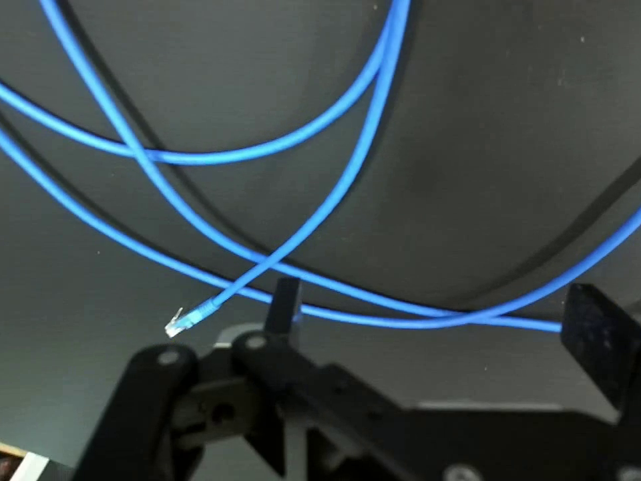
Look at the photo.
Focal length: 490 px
So which is further, pixel (365, 411) or pixel (513, 310)?
=> pixel (513, 310)
Can you tell how far pixel (234, 59) is from the camera? Roughly is fine.
=> about 23 cm
Which one is less deep in the scene, pixel (161, 349) or pixel (511, 129)?
=> pixel (161, 349)
How far into the scene is pixel (251, 437), counting from the camera? Roughly is fine.
=> about 12 cm
How much distance separates the camera from pixel (61, 91)? Roughly is fine.
=> about 25 cm
